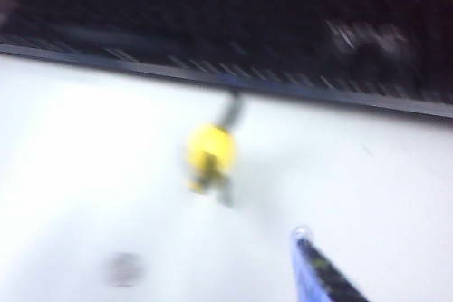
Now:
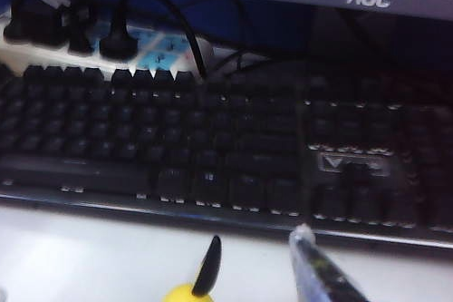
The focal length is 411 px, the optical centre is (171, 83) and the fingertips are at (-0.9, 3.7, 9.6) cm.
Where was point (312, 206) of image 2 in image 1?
[324, 77]
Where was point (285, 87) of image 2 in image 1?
out of view
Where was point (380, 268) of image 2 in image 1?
[375, 128]
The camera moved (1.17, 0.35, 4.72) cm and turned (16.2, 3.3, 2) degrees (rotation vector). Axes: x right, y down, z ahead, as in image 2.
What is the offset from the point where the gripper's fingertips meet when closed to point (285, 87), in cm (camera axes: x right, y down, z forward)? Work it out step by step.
Match in image 1: out of view, so can't triangulate
Estimated depth ≈ 32.2 cm
Right of the camera = (x − centre x) × depth ÷ focal length = (285 − 171) × 32.2 ÷ 411 = 8.9 cm
Down from the camera = (y − centre y) × depth ÷ focal length = (87 − 83) × 32.2 ÷ 411 = 0.3 cm
Offset = (right, down, depth) − fingertips = (8.9, 0.3, 32.2) − (-0.9, 3.7, 9.6) = (9.8, -3.4, 22.6) cm
Would the fingertips close on that exact spot? no
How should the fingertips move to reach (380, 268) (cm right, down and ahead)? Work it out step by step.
Match in image 1: (375, 128)
Lens distortion: small
Corrected for the turn = (375, 128) rotated by (-16.2, -3.3, -2) degrees = (363, 242)
Disparity in y = 242 − 268 = -26 px
Pixels from centre = 242 − 83 = 159 px
Depth = (focal length × move down − pixels from centre × move ahead) ÷ disparity = (411 × 0.35 − 159 × 4.72) ÷ (-26) = (143.85 − 750.48) ÷ (-26) = -606.63 ÷ (-26) = 23.3 cm
Right of the camera = (x − centre x) × depth ÷ focal length = (380 − 171) × 23.3 ÷ 411 = 11.8 cm
Down from the camera = (y − centre y) × depth ÷ focal length = (268 − 83) × 23.3 ÷ 411 = 10.5 cm
Offset = (right, down, depth) − fingertips = (11.8, 10.5, 23.3) − (-0.9, 3.7, 9.6) = (12.7, 6.8, 13.7) cm
Would the fingertips close on that exact spot? no
